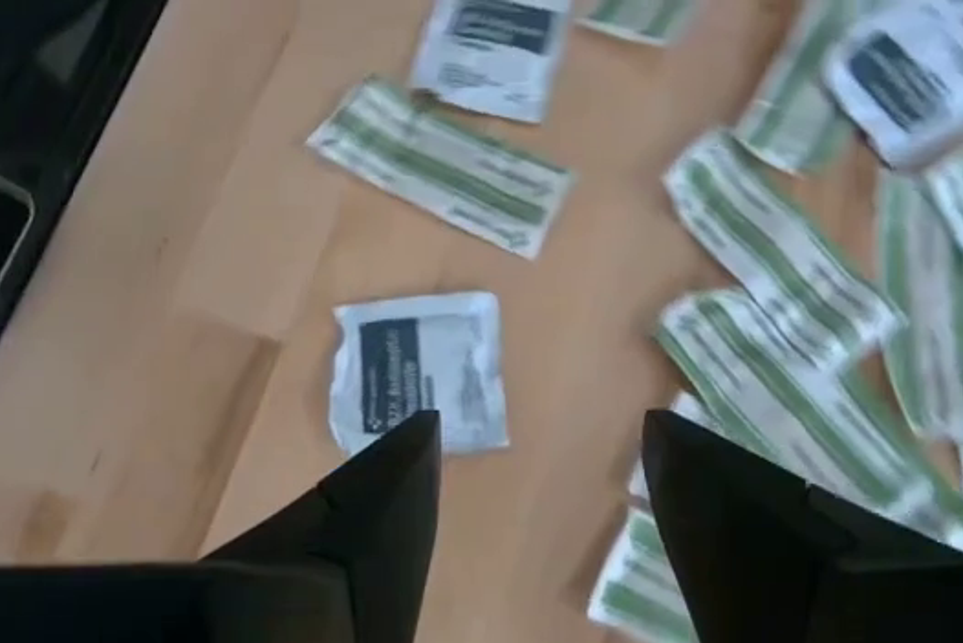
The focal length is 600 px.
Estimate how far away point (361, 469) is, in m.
0.079
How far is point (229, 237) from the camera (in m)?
0.205
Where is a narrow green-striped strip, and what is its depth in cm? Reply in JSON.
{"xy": [436, 169], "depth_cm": 20.6}
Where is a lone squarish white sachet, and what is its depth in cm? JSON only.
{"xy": [416, 372], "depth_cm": 19.1}
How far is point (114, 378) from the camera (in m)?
0.197
